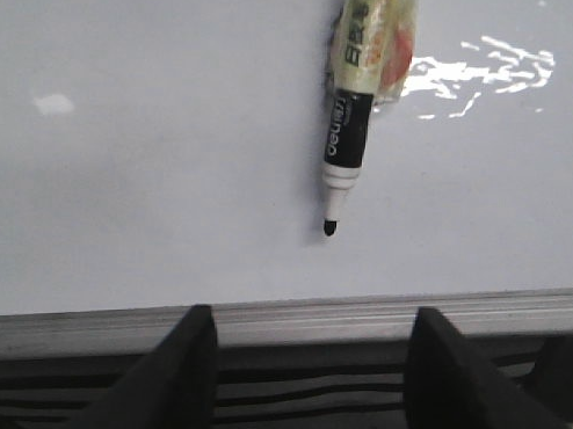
Question: The black-tipped marker at 347,143, relative to the gripper: left side or right side? Reply in plain English.
Answer: It's right for the black-tipped marker at 347,143.

Question: Quick one: lateral offset from the jaws to the board at 116,196, in inches? Reply in plain English.
Answer: About 3.0 in to the left.

Question: How far to go forward till I'm level with the black-tipped marker at 347,143, in inches? Reply in plain English.
Answer: 3.9 in forward.

Question: how far do I still have to push forward to be even with the board at 116,196
Give it in inches. Reply in plain English.
Answer: About 4.6 in.

